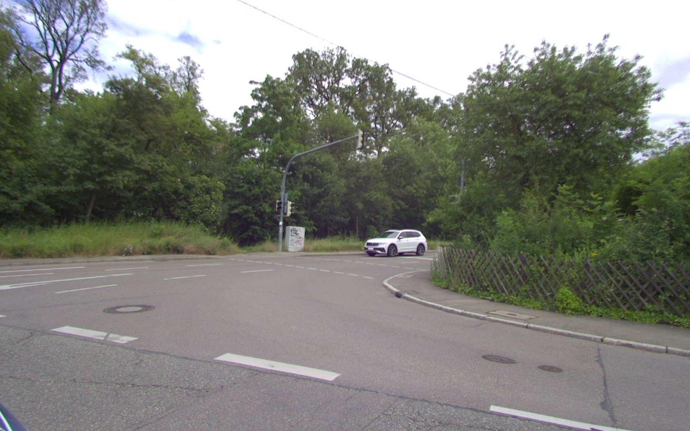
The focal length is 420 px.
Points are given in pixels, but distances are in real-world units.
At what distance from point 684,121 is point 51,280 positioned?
16.7 m

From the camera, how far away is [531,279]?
9.50 metres

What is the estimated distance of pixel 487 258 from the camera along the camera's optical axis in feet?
38.7

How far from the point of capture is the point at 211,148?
92.5 ft

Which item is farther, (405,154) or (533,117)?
(405,154)

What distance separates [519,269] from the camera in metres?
9.24

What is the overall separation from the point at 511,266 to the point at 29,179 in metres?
22.1

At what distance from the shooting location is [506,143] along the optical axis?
1286cm

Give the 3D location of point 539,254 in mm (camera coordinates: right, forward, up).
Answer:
(4517, 9859, -885)

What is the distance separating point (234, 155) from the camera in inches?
1299

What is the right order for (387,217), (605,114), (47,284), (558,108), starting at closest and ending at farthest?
(47,284) < (605,114) < (558,108) < (387,217)

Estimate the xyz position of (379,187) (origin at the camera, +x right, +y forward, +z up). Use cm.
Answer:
(297, 3613, 237)

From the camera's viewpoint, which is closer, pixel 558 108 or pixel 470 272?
pixel 470 272

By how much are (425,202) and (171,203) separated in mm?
25273

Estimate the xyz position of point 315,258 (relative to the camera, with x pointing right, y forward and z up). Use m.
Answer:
(-1.63, 23.06, -2.33)

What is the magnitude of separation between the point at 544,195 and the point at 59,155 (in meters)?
20.7

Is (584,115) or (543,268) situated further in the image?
(584,115)

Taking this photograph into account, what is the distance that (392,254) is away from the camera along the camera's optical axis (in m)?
25.2

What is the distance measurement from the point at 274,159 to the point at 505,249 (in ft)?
71.7

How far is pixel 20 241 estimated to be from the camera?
54.6 ft

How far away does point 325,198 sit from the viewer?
3113 cm

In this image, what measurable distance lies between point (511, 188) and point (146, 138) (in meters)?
18.1

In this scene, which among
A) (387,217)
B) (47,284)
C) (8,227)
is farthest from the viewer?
(387,217)
